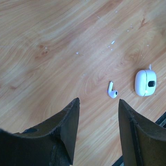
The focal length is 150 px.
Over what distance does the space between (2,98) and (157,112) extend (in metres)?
0.311

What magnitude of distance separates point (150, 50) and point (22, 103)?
26.2cm

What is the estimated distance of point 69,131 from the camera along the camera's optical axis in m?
0.097

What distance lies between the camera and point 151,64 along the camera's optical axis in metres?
0.304

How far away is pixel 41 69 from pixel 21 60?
0.107 ft

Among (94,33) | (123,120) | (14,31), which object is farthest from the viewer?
(94,33)

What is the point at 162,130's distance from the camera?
0.073 metres

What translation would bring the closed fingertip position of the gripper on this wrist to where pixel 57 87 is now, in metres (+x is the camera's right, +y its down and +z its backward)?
(-0.058, -0.011, -0.116)

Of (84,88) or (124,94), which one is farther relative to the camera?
(124,94)

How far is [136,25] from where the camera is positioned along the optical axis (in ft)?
0.918

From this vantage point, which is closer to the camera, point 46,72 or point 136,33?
point 46,72

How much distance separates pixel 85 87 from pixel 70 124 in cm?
18.0

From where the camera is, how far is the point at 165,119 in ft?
1.139

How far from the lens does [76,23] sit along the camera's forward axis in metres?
0.253

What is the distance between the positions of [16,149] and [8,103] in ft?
0.752

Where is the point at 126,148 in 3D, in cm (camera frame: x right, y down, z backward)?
(3.0, 4.5, -9.9)

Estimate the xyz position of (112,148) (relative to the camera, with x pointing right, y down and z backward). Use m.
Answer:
(0.062, 0.142, -0.316)

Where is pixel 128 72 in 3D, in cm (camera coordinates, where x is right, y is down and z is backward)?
(9.2, -2.1, -29.4)

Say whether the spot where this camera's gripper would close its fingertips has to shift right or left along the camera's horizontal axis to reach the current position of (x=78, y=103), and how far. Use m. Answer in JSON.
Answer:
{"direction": "left", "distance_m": 0.020}

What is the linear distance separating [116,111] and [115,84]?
0.057 meters

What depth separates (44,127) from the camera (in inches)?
3.23

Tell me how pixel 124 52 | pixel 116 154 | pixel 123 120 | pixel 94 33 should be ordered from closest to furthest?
1. pixel 123 120
2. pixel 94 33
3. pixel 124 52
4. pixel 116 154

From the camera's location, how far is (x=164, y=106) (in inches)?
13.11

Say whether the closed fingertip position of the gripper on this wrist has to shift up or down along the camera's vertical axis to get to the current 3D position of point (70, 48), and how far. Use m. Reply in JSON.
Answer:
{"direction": "up", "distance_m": 0.078}

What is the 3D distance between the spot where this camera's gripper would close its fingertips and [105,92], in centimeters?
14.3

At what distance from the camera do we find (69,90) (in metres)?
0.270

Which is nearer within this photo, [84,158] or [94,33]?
[94,33]
